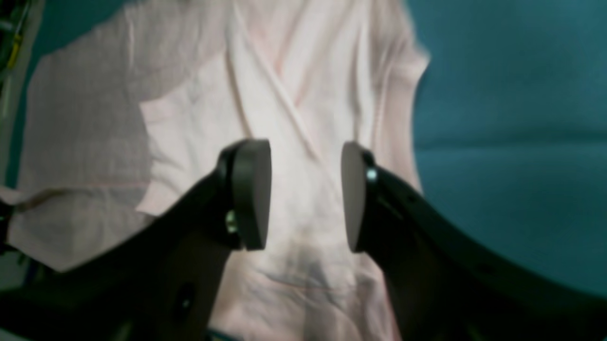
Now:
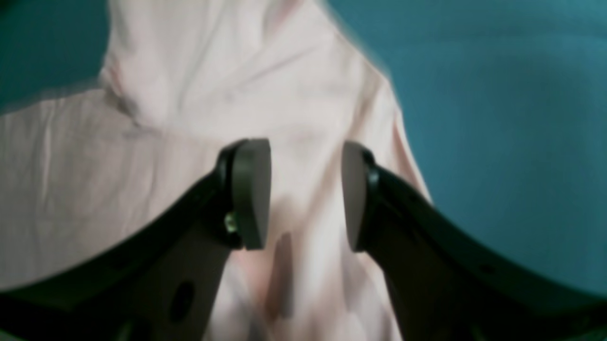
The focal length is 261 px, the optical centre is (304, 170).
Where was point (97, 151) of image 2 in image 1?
[164, 27]
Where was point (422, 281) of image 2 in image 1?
on the gripper
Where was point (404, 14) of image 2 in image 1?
out of view
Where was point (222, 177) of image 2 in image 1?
on the gripper
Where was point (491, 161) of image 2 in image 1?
out of view
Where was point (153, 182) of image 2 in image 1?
[202, 32]
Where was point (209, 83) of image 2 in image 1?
out of view
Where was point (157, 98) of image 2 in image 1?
out of view
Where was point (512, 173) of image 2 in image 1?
out of view
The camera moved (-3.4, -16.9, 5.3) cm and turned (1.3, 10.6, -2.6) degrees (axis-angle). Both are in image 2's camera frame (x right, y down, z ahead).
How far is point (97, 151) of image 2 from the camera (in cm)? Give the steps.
In image 1: (164, 27)
Lens distortion: small
Corrected for the turn = (164, 27) rotated by (-1.3, -10.6, 2.6) degrees = (104, 9)
Shift in y = 9 - 151 = -142 px
Pixels from centre = 9 - 170 = -161 px
Depth = (focal length × move down - pixels from centre × move ahead) / shift = (261 × (-16.9) - (-161) × 5.3) / (-142) = (-4410.9 - (-853.3)) / (-142) = -3557.6 / (-142) = 25.1 cm
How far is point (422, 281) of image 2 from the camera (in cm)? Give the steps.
In image 1: it moves with the camera, so can't triangulate
Depth by eye ≈ 6.6 cm
